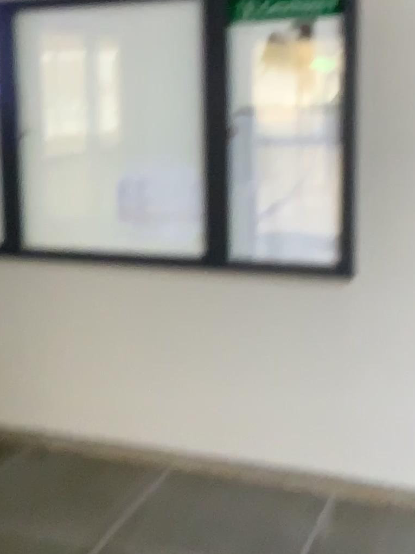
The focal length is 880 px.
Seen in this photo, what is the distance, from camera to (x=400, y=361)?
342 cm

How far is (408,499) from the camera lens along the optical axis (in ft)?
11.3

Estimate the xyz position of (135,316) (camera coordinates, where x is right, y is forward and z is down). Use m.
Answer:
(-0.31, 3.79, 0.17)

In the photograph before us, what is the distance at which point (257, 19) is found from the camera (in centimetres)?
332

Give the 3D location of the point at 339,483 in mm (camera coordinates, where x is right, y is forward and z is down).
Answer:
(511, 3561, 803)

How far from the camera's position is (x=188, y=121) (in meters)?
3.51

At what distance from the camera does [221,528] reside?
3.24 metres

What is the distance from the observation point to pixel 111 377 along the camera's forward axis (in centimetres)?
389

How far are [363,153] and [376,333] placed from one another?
685mm

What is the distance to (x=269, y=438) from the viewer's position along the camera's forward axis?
368 cm

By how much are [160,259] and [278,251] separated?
1.67ft

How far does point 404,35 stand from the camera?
124 inches

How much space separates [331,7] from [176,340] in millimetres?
1492

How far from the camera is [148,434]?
3876 millimetres

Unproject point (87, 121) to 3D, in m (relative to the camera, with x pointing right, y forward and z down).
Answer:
(-0.51, 3.66, -0.66)
